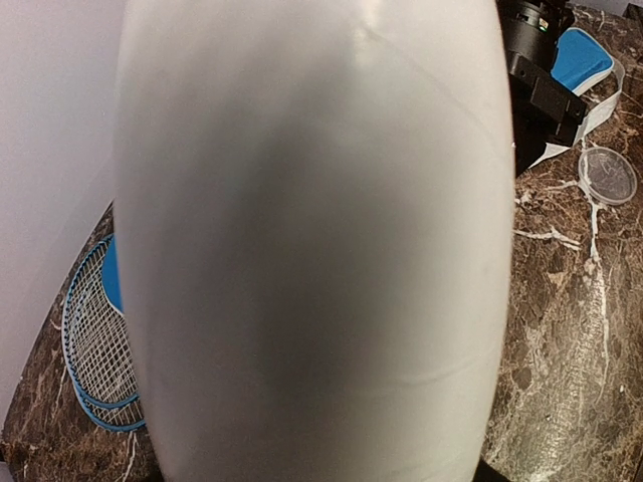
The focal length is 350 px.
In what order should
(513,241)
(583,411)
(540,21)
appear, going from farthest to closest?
(513,241), (583,411), (540,21)

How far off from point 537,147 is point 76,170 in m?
0.580

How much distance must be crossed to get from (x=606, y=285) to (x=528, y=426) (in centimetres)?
12.9

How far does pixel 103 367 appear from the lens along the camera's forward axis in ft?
1.084

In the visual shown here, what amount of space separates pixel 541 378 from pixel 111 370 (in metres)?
0.416

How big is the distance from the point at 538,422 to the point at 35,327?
677 mm

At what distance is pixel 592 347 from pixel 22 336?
28.98 inches

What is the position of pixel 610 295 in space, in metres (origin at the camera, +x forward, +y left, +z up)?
(0.203, -0.239, -0.043)

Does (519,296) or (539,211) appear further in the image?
(539,211)

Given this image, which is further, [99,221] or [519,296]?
[99,221]

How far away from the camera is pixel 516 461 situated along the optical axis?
0.180 metres

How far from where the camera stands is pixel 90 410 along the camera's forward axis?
1.003 feet

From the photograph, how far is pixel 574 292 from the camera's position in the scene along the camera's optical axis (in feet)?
0.712

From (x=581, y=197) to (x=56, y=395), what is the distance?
0.652m

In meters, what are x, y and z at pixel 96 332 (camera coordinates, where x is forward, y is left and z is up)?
(0.364, 0.270, -0.113)

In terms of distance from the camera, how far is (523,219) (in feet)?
0.852

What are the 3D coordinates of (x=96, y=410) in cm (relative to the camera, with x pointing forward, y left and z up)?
(30.4, 24.3, -18.9)

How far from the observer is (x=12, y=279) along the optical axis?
0.391 m

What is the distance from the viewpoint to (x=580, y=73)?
0.274 m

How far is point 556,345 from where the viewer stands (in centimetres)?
20.6

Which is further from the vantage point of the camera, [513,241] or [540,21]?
[513,241]

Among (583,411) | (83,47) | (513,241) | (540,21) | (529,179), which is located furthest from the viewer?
(83,47)

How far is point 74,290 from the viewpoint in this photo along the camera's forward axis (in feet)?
1.311
